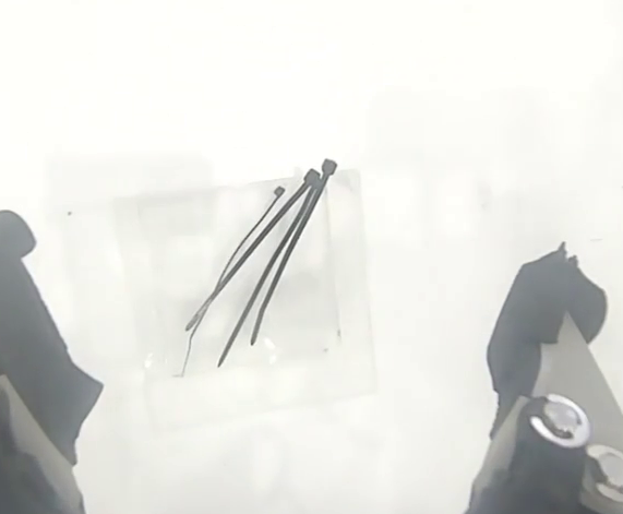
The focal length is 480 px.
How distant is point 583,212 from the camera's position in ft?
0.854

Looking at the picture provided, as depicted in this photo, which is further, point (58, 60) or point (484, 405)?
point (484, 405)

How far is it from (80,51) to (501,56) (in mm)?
191

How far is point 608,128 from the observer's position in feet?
0.834

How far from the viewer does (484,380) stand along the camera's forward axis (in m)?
0.266

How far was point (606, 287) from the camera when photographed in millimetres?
271

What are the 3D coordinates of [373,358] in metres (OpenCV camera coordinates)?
(0.030, 0.051, 0.250)

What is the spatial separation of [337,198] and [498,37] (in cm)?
10.7

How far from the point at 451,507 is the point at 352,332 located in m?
0.119

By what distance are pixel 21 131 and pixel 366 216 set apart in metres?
0.157

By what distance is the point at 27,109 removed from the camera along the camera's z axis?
0.637 feet

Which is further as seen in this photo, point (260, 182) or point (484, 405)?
point (484, 405)

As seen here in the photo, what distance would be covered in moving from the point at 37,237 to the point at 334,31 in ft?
0.524

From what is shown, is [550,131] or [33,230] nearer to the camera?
[33,230]

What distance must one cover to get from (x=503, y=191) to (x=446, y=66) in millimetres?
68

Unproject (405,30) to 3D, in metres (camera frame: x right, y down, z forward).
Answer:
(0.042, -0.104, 0.223)

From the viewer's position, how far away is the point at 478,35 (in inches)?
9.09

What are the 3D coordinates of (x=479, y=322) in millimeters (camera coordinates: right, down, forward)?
(86, 33, 259)

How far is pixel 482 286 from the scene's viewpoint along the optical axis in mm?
256

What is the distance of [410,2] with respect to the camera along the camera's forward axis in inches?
8.71

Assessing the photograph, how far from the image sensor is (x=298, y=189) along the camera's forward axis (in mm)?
226
